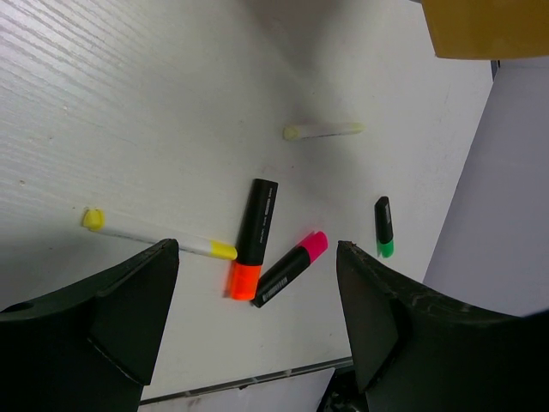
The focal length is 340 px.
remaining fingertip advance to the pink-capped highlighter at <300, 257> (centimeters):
9.7
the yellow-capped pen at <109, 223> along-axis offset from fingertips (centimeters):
3.8
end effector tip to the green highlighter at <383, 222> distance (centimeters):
37.9
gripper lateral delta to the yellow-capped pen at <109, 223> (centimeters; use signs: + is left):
9.0
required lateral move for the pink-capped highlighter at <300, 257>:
right
